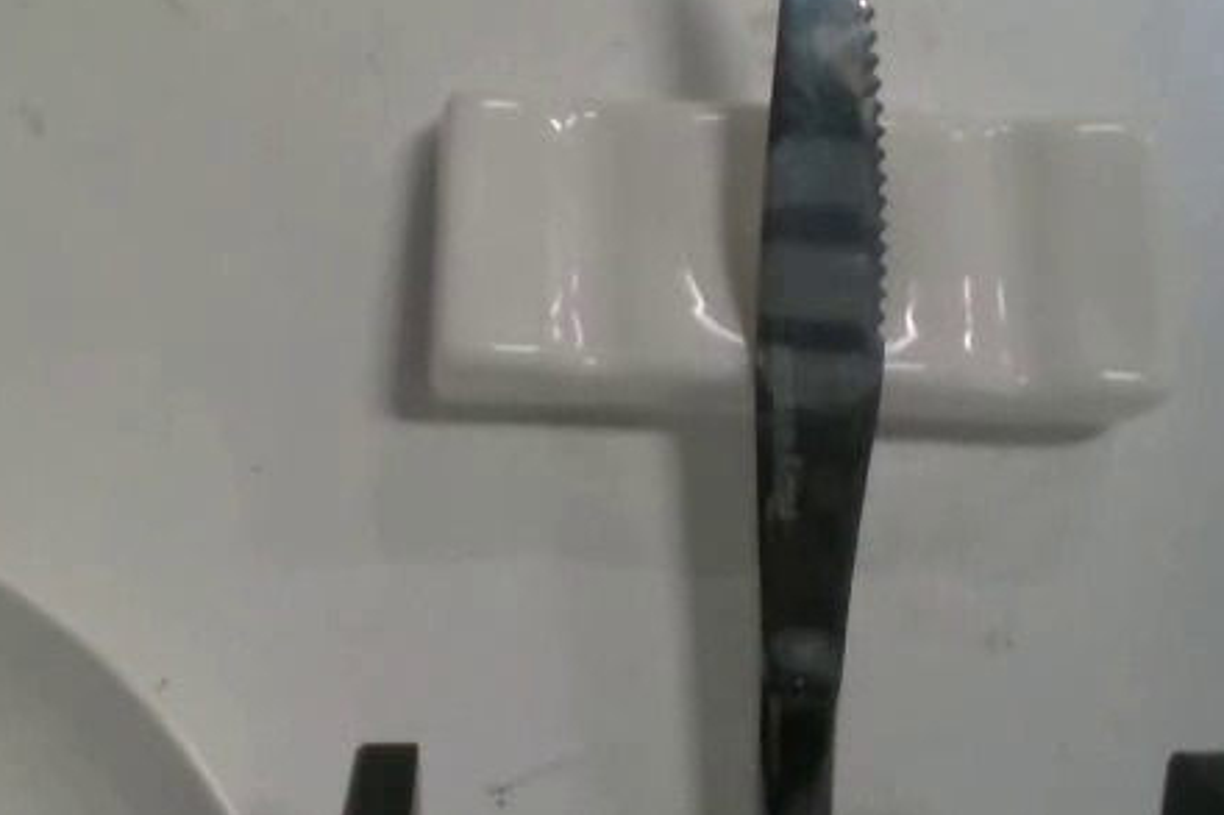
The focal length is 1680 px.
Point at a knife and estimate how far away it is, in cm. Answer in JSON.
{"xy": [822, 271], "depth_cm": 22.6}
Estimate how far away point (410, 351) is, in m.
0.24
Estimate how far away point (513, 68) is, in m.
0.25
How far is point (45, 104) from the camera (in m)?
0.24
